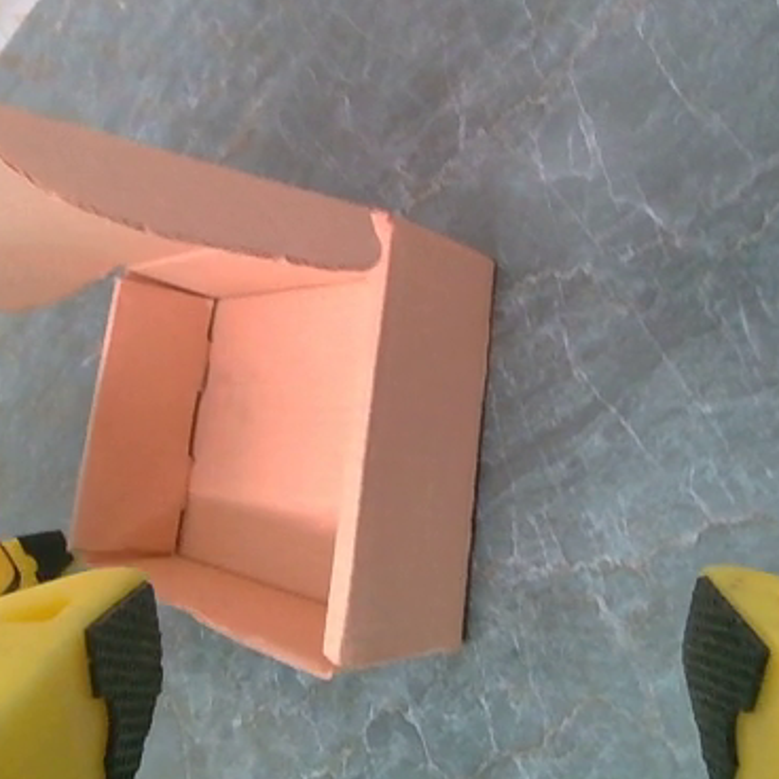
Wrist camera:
Operator: How far away along the pointing direction is the paper box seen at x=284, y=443 from the gripper fingertips (mm)? No need to be exact.
Robot: Around 156 mm to go.
Operator: Is the paper box left or right of the gripper, and by how much (mm)? No need to be exact.
Robot: Around 44 mm to the left.
